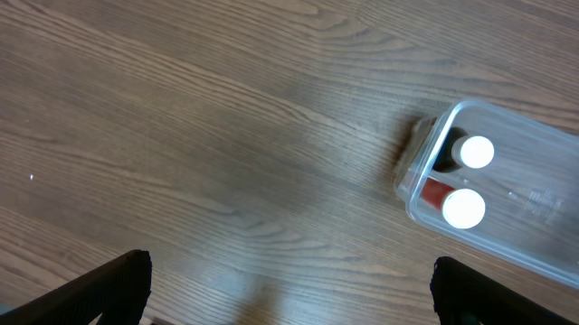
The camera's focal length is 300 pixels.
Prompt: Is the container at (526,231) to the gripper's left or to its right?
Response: right

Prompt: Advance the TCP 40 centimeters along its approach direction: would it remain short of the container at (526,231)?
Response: no

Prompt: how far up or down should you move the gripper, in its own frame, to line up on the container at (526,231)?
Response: down by 17.8 centimeters

